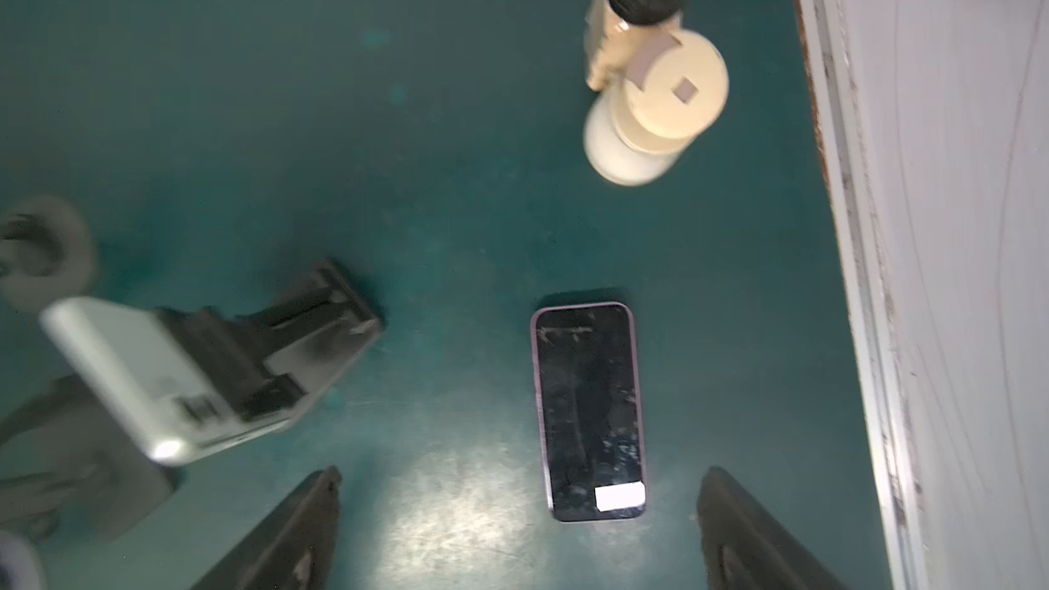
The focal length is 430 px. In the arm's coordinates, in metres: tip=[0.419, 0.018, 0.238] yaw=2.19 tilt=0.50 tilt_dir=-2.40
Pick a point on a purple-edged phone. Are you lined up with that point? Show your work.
Purple-edged phone: pixel (587, 384)
Going straight down, the gripper lands at: (533, 334)
Error right in the picture ~ 0.038 m
Error up in the picture ~ -0.033 m
Picture right, in the arm's axes = (cos(yaw), sin(yaw)) = (cos(2.19), sin(2.19)) = (-0.580, 0.814)
Picture up, in the arm's axes = (-sin(yaw), cos(yaw)) = (-0.814, -0.580)
Move = error right * picture right + error up * picture up = 0.038 * (-0.580, 0.814) + (-0.033) * (-0.814, -0.580) = (0.005, 0.050) m
Target = tip + move = (0.419, 0.018) + (0.005, 0.050) = (0.424, 0.068) m
Length of the move = sqrt(0.005**2 + 0.050**2) = 0.050 m
Lined up (within 0.02 m)? 0.050 >= 0.02, so no
